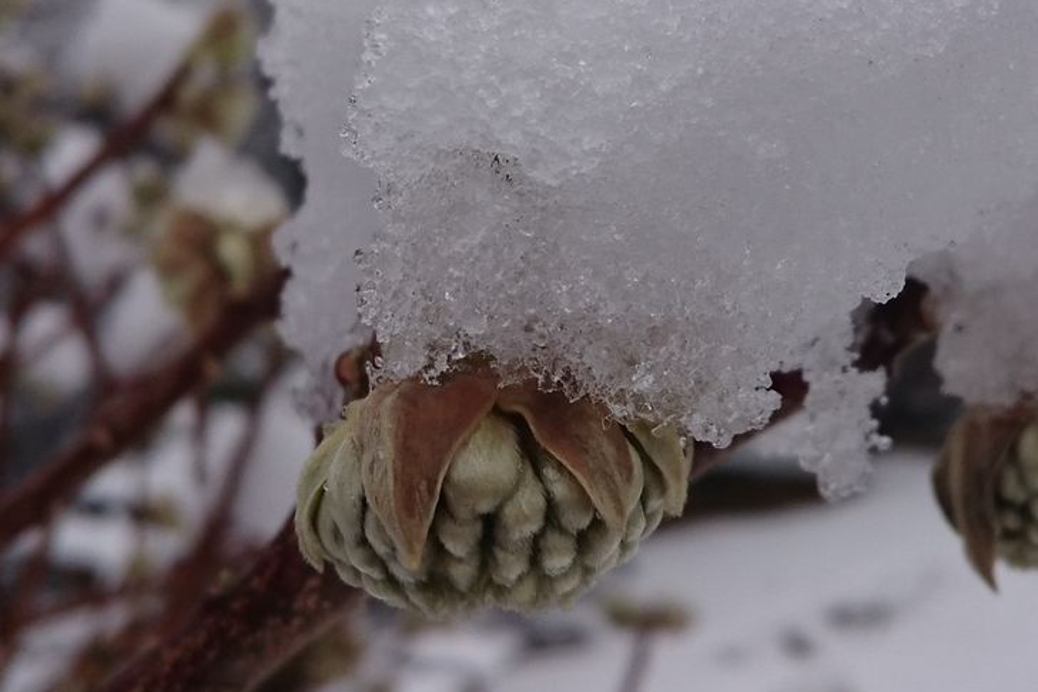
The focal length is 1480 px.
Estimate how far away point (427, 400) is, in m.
0.086
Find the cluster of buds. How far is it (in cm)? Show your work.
Pixel: (485, 491)
Edges: (297, 505), (687, 481)
Size in pixels = sqrt((687 - 297)^2 + (505 - 481)^2) = 391 px
Real size ≈ 2.3 cm
Depth = focal length * real size / size in pixels = 1480 * 2.3 / 391 = 8.7 cm
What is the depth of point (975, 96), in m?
0.092
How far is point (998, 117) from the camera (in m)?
0.092
